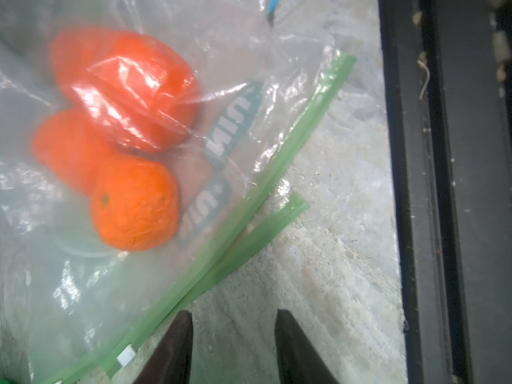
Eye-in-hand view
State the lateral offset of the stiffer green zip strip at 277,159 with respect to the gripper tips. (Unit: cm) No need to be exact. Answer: 3cm right
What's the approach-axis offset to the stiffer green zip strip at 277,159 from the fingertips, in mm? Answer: 80mm
